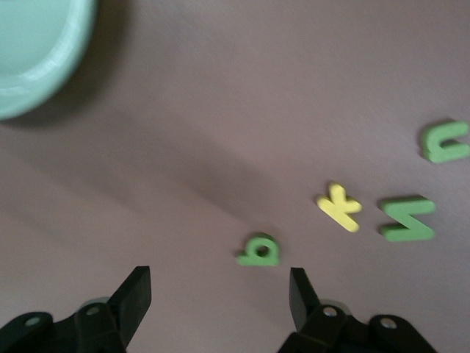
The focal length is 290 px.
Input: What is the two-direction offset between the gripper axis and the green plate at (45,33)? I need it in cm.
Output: left by 12.6, up by 16.2
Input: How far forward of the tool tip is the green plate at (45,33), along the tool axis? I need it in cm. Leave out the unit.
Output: 5.1
